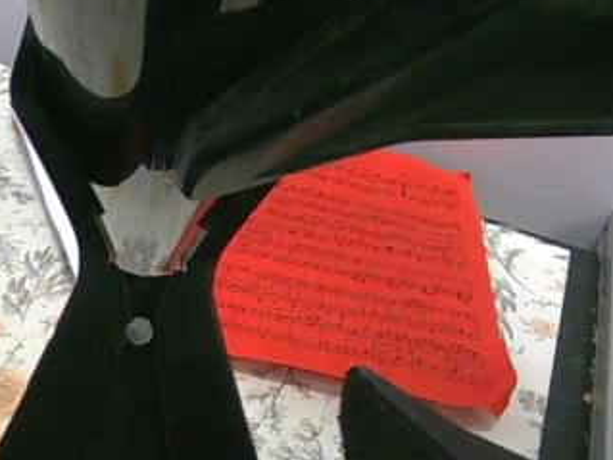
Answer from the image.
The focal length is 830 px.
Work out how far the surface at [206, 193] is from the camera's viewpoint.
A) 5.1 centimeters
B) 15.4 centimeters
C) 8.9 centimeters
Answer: C
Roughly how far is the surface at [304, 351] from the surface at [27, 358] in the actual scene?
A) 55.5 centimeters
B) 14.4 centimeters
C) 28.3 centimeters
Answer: B
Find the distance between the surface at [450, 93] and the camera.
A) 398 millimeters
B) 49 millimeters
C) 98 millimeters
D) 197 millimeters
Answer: C
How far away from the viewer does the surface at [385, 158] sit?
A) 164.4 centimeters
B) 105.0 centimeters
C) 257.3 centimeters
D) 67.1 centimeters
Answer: D
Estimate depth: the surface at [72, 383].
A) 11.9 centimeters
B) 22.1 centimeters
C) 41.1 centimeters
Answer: A
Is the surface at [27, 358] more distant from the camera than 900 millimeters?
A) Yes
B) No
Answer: B
